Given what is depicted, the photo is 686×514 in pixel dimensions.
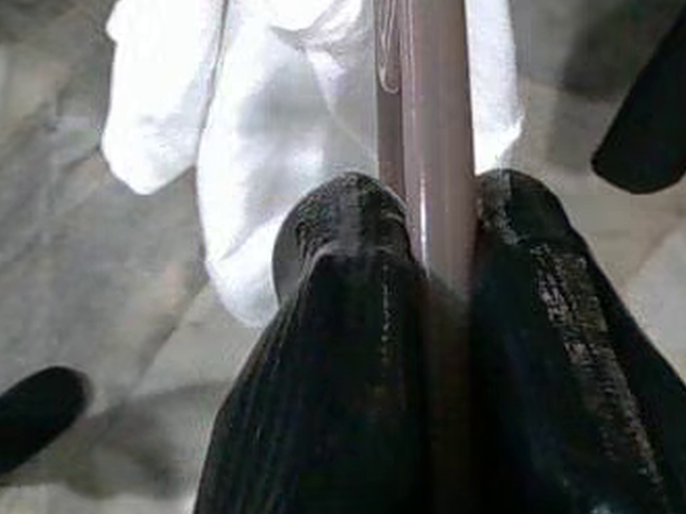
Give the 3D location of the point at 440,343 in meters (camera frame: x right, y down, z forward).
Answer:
(0.009, 0.007, 0.075)

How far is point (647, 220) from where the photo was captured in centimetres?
94.2

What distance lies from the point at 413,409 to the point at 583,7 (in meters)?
1.092

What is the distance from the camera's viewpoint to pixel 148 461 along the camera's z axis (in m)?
0.826

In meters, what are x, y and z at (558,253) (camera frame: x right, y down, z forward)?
(0.019, 0.000, 0.073)

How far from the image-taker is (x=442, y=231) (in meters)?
0.077

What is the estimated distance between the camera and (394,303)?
7.0 centimetres

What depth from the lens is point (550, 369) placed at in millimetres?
63

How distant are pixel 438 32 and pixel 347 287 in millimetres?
29

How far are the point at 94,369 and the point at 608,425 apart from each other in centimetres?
85.0

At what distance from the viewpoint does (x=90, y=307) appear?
2.911 feet

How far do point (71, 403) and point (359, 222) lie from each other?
80.9cm

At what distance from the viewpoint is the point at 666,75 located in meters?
0.585

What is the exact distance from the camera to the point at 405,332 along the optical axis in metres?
0.068

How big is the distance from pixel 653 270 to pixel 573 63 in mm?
280

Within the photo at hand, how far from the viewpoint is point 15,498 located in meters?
0.815

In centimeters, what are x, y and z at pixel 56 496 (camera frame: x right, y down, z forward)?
(-26.5, 21.9, 81.6)

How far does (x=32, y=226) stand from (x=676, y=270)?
0.707 meters
